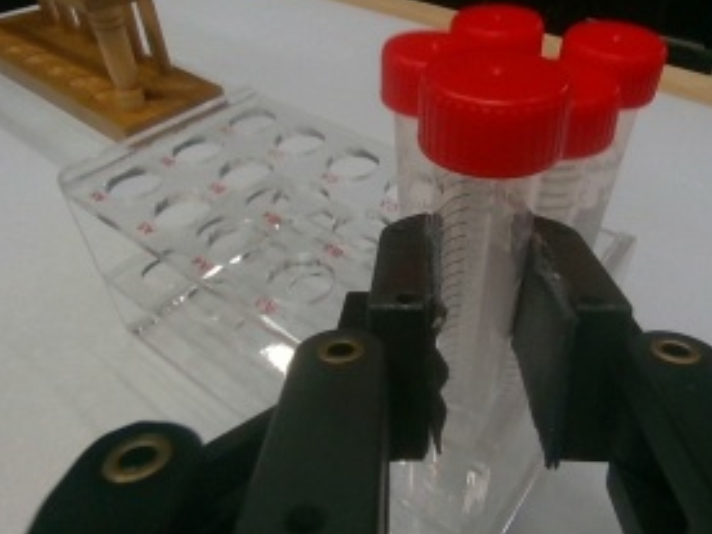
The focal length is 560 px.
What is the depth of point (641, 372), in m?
0.07
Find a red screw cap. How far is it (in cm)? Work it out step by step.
Location: (499, 27)
Edges: (452, 21), (542, 31)
Size in pixels = sqrt((542 - 452)**2 + (31 - 21)**2) = 91 px
Real size ~ 2.0 cm
Depth = focal length * real size / size in pixels = 560 * 2.0 / 91 = 12.3 cm
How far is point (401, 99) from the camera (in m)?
0.11
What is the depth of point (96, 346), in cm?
21.1
